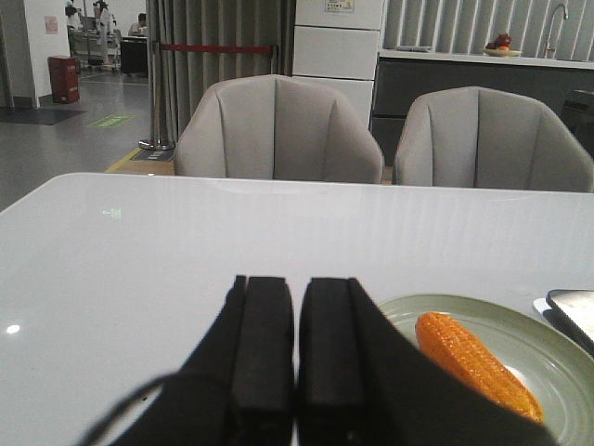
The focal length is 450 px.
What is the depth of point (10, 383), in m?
0.358
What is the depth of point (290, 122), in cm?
113.7
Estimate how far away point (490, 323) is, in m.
0.442
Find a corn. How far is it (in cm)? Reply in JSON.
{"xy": [450, 346], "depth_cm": 36.0}
